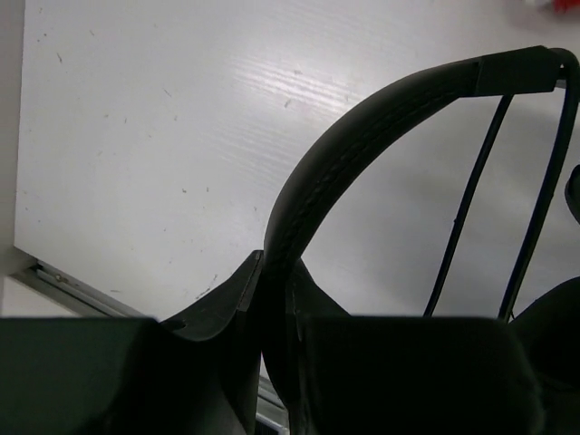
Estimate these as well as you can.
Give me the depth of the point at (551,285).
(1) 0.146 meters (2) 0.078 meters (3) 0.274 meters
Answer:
3
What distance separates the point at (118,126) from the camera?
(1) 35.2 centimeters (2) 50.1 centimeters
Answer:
1
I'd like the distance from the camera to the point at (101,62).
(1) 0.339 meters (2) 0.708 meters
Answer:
1
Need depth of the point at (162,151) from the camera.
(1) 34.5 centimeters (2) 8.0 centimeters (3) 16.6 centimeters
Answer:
1
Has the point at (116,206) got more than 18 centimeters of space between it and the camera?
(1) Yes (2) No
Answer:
1
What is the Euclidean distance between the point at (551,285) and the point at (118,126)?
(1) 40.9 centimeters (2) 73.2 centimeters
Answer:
1
